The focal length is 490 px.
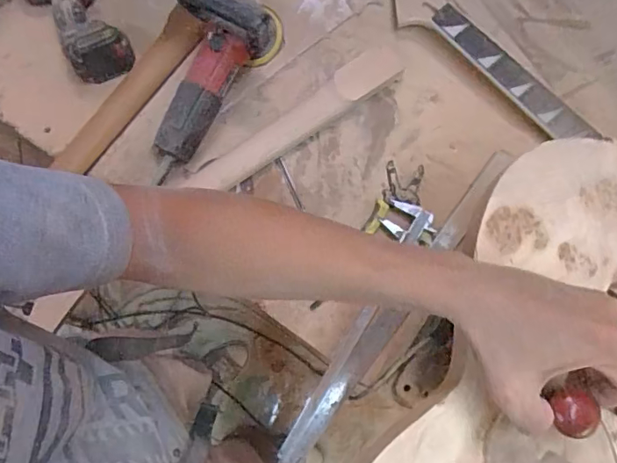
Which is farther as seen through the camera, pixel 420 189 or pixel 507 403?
pixel 420 189

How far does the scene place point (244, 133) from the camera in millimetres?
734

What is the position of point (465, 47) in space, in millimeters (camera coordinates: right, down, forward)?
(228, -268, 745)

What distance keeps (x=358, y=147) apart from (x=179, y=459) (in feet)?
1.604

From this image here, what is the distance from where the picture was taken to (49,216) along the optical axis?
0.906 ft

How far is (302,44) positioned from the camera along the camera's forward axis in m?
0.764

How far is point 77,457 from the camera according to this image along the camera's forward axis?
33.4 cm

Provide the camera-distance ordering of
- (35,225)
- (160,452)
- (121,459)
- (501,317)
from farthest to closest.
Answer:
(160,452), (121,459), (501,317), (35,225)

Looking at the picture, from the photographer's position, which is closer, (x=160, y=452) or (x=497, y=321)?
(x=497, y=321)

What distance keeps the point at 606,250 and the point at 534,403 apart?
0.145 meters

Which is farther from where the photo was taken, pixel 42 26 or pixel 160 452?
pixel 42 26

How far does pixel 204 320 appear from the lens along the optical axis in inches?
52.69

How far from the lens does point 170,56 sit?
73.1cm

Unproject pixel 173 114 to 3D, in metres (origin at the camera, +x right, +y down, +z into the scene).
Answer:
(-0.191, -0.163, 0.679)

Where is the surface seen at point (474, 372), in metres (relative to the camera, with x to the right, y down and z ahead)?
(0.123, 0.105, 0.376)

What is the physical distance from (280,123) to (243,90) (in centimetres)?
8.4

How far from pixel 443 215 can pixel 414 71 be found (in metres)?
0.228

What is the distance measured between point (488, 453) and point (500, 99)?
53.2 cm

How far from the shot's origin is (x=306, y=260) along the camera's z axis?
13.58 inches

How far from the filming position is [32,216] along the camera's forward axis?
0.881ft

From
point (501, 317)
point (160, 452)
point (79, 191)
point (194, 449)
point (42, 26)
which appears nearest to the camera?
point (79, 191)

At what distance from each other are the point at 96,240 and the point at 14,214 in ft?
0.166

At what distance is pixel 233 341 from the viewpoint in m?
1.314
